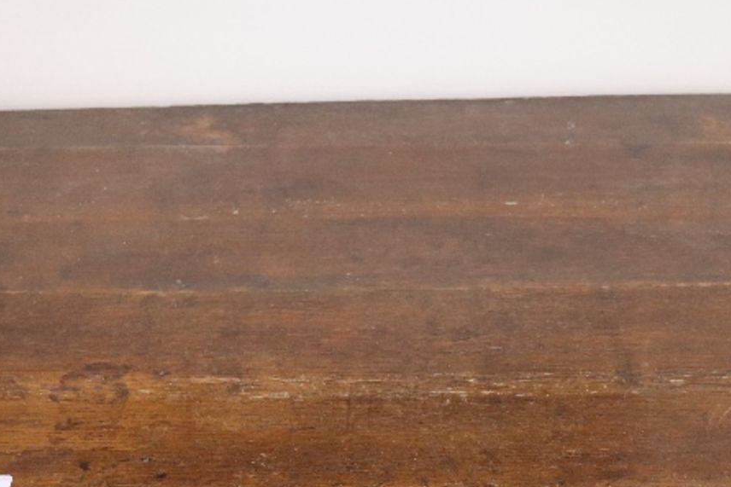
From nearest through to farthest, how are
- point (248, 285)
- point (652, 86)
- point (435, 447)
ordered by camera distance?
point (435, 447)
point (248, 285)
point (652, 86)

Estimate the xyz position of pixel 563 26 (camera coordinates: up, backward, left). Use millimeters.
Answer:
(262, -1497, -241)

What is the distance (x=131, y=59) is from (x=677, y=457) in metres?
0.86

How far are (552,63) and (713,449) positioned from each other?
0.64 meters

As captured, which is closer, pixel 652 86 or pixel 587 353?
pixel 587 353

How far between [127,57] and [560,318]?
0.67 metres

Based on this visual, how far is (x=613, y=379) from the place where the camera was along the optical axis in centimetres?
110

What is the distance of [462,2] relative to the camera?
1.49 metres

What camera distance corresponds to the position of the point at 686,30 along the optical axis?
1.49 m

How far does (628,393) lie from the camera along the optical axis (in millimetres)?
1089

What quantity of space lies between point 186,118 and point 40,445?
0.55 meters

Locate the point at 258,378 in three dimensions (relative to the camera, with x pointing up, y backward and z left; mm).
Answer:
(-125, -1139, 99)

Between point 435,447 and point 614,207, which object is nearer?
point 435,447

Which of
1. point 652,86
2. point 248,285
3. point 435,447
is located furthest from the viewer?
point 652,86

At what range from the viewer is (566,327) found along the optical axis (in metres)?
1.17

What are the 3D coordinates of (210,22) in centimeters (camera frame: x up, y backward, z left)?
(26, -152, 18)

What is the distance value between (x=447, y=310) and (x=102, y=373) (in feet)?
1.09

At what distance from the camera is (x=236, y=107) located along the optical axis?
1.53m

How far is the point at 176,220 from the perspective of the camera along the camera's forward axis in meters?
1.34

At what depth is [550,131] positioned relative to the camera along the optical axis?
1450 mm

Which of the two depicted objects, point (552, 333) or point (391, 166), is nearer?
point (552, 333)

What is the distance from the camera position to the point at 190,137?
1.48 m

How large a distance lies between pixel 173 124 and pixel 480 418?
0.62 meters
